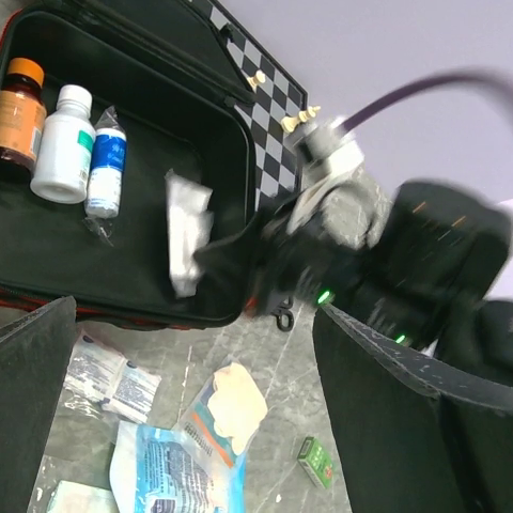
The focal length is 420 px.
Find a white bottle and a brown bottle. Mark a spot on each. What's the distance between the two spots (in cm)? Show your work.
White bottle: pixel (63, 165), depth ~ 35.1 cm
Brown bottle: pixel (20, 111), depth ~ 33.2 cm
Difference across the image ~ 4.8 cm
Depth difference = 35.1 - 33.2 = 1.9 cm
Straight-line distance = sqrt(difference across the image**2 + depth difference**2) = sqrt(4.8**2 + 1.9**2) = 5.2 cm
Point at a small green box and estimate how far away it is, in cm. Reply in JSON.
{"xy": [312, 459], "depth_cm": 53.8}
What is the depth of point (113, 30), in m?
0.342
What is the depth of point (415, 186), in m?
0.253
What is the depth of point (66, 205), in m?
0.386
